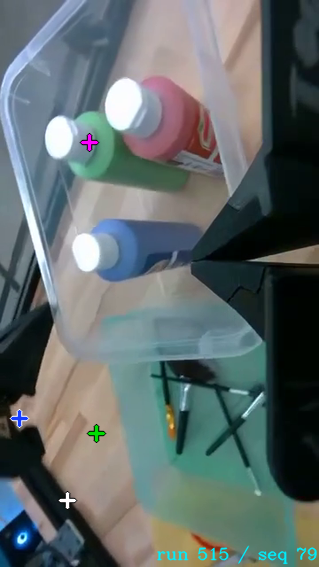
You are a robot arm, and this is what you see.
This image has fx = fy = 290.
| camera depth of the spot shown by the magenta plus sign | 0.206 m. |
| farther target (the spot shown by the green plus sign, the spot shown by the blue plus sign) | The spot shown by the blue plus sign. |
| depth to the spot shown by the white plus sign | 0.570 m. |
